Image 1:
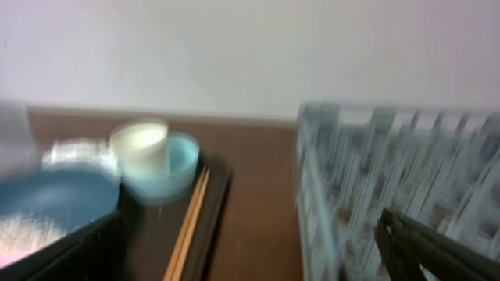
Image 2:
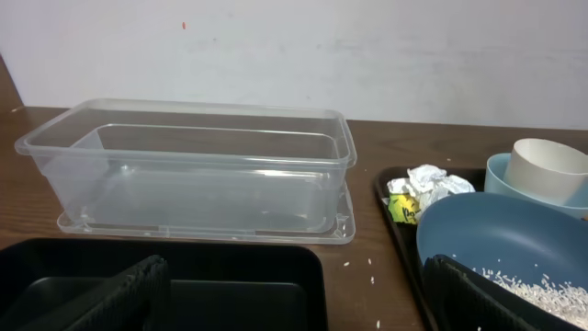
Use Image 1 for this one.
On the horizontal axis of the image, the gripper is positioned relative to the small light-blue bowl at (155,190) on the right.
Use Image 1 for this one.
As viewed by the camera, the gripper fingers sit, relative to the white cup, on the right.
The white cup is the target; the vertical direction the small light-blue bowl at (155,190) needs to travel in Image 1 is up.
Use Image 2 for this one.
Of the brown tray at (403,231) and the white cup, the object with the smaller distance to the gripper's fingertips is the brown tray.
